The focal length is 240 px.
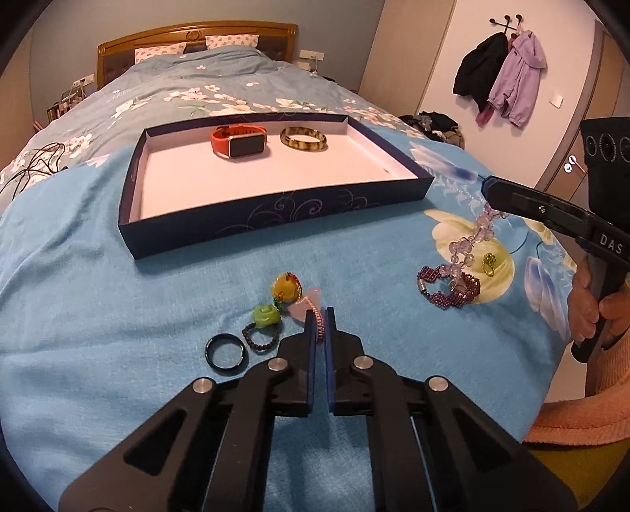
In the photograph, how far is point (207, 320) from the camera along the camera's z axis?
12.3 centimetres

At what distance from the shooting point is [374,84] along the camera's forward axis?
201.7cm

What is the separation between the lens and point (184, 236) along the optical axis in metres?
0.146

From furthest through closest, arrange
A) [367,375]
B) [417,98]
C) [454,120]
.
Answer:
[417,98], [454,120], [367,375]

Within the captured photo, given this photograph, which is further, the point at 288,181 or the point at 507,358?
the point at 288,181

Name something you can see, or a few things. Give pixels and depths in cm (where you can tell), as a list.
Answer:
- dark blue tray [276, 209]: 17.0 cm
- tortoiseshell bangle [303, 139]
- black bead ring [260, 339]
- yellow pendant [286, 290]: 13.8 cm
- green charm [266, 315]: 12.6 cm
- small green ring [489, 264]

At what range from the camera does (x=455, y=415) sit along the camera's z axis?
2.05 inches

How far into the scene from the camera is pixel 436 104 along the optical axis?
1509 millimetres

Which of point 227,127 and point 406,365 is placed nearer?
point 406,365

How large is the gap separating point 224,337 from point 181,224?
7.7 centimetres

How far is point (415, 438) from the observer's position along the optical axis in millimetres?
43

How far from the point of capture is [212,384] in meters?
0.064

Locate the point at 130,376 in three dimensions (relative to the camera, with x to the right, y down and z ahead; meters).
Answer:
(-0.099, 0.065, 0.087)

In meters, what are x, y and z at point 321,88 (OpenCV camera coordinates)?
(0.017, -0.820, 1.003)

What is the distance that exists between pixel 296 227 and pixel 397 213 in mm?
107

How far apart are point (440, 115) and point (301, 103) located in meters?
1.245

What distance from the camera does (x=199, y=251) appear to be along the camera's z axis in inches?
5.99

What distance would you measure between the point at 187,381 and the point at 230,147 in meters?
0.217
